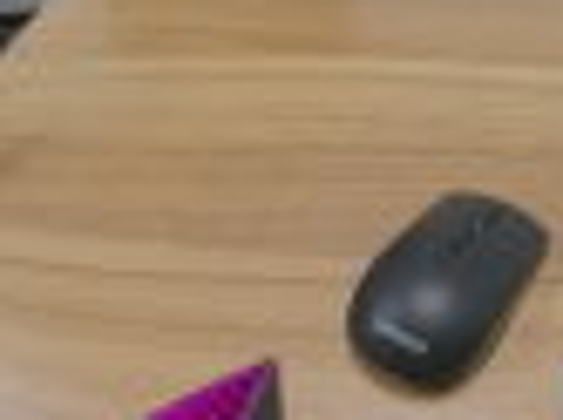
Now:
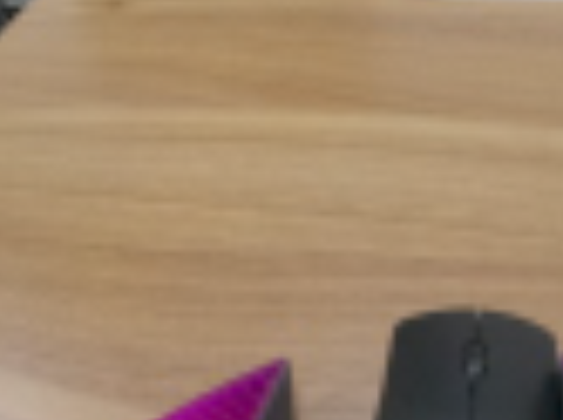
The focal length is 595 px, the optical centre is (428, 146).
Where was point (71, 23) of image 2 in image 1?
[104, 1]
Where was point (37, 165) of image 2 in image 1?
[89, 100]
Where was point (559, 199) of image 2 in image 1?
[487, 109]
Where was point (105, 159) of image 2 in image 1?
[147, 92]
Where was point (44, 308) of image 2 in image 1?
[103, 190]
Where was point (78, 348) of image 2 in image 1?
[132, 213]
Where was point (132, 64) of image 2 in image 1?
[162, 29]
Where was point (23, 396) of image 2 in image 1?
[86, 249]
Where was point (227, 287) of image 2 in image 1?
[247, 167]
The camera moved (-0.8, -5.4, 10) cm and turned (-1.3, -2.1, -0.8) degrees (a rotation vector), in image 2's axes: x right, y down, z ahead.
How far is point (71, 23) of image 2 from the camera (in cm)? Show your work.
Same point in image 1: (104, 1)
Lens distortion: too large to triangulate
Depth by eye: about 37.9 cm
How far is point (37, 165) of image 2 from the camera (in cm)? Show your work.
Same point in image 1: (89, 100)
Lens distortion: too large to triangulate
Depth by eye: about 27.2 cm
